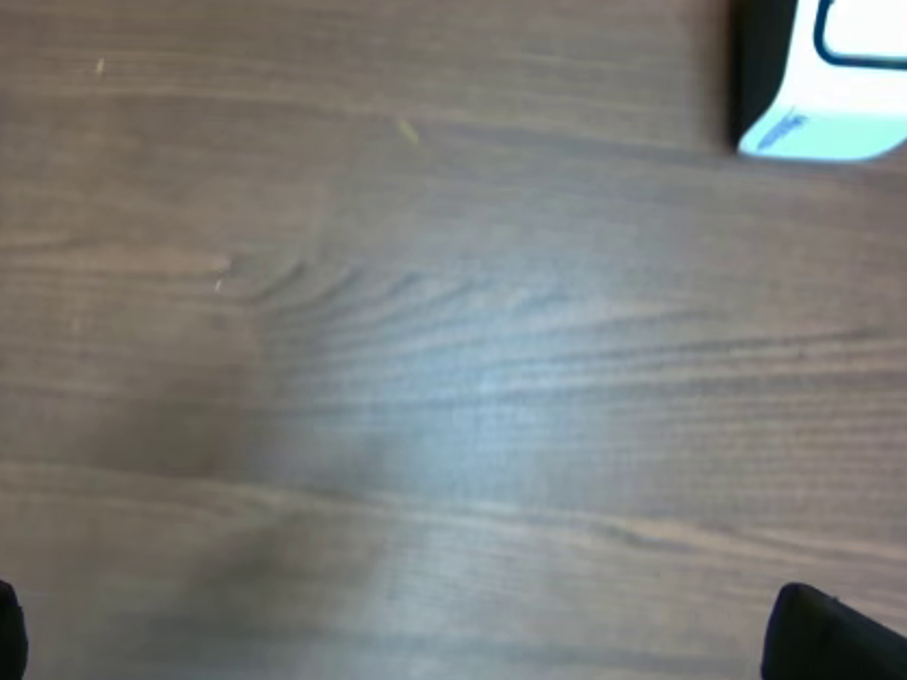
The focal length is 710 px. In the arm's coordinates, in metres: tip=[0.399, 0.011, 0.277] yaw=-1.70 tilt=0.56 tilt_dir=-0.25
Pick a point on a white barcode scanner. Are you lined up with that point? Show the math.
White barcode scanner: at (851, 46)
Going straight down, the gripper lands at: (344, 491)
Offset right in the image ≈ 0.247 m
Offset up in the image ≈ 0.225 m
Image right, in the arm's axes = (cos(yaw), sin(yaw)) = (cos(-1.70), sin(-1.70)) = (-0.129, -0.992)
Image up, in the arm's axes = (-sin(yaw), cos(yaw)) = (0.992, -0.129)
Move = offset right × image right + offset up × image up = 0.247 × (-0.129, -0.992) + 0.225 × (0.992, -0.129) = (0.191, -0.274) m
Target = tip + move = (0.399, 0.011) + (0.191, -0.274) = (0.590, -0.263) m
Length of the move = √(0.191² + (-0.274)²) = 0.334 m
Lined up (within 0.02 m)? 0.334 ≥ 0.02, so no
